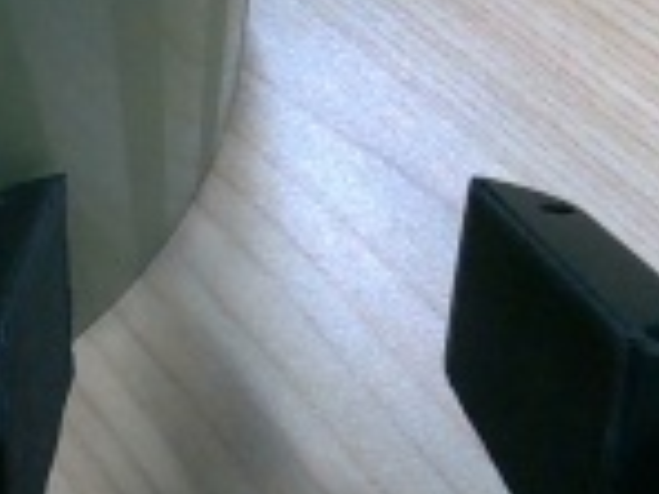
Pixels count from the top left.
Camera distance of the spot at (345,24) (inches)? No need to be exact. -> 7 in.
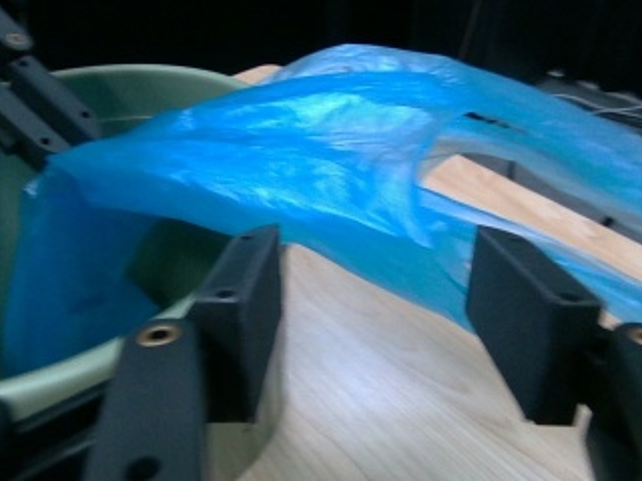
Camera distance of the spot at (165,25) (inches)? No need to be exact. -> 49 in.
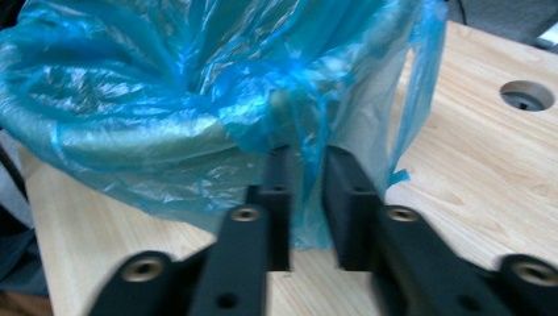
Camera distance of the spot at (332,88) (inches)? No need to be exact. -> 4 in.
